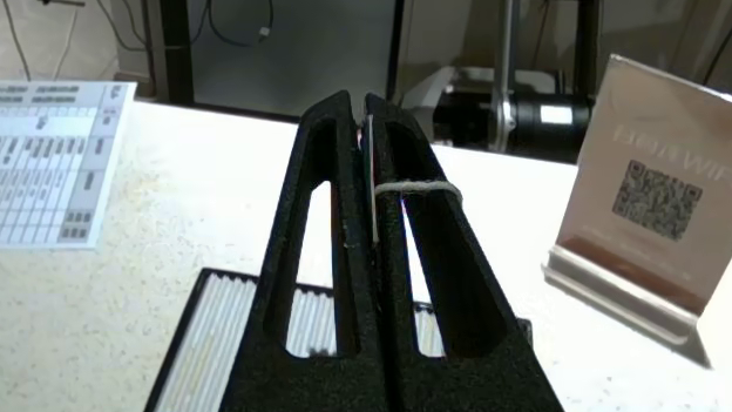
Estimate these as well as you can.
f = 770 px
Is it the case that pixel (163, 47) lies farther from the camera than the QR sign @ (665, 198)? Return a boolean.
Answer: True
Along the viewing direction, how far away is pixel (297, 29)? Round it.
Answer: About 198 cm.
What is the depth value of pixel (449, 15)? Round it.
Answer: About 190 cm.
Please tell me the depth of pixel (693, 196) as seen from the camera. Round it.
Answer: About 46 cm.
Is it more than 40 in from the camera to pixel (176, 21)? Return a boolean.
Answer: True
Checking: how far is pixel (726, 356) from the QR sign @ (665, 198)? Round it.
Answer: About 10 cm.
